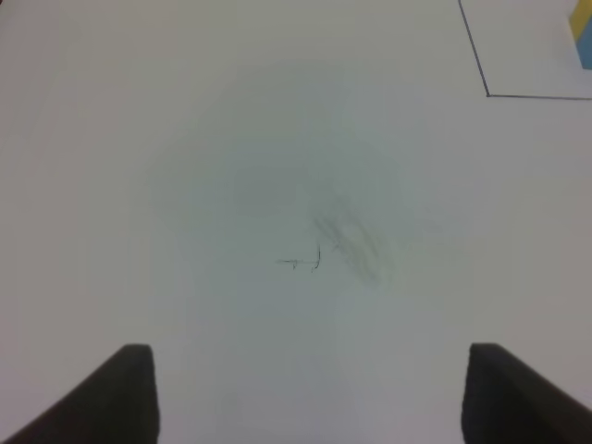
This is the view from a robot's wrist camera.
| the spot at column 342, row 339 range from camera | 378 mm |
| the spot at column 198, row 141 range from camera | 474 mm |
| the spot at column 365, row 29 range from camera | 574 mm |
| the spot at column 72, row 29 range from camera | 552 mm |
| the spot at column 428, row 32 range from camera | 578 mm |
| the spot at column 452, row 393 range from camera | 360 mm |
